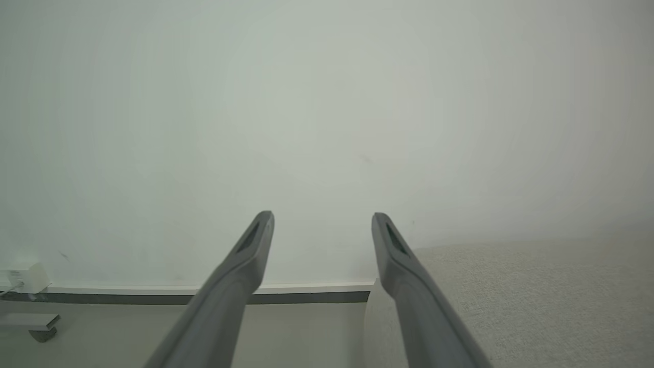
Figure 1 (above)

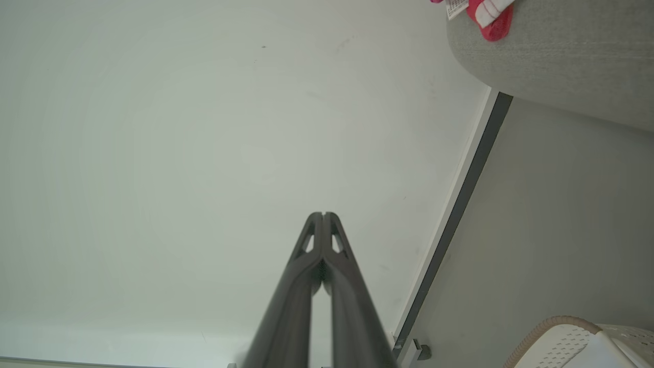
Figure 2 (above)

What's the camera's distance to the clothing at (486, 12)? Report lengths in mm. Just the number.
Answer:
200
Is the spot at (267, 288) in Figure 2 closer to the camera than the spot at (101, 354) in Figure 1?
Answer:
no
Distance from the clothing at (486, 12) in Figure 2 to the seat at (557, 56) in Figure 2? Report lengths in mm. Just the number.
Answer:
67
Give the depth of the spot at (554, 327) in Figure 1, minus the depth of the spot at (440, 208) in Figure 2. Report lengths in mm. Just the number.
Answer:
-504
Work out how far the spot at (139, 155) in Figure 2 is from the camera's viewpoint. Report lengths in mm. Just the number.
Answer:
599
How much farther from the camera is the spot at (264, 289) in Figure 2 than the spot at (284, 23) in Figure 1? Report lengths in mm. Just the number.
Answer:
381
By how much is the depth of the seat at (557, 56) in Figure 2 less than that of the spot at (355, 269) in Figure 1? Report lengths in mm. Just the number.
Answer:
532
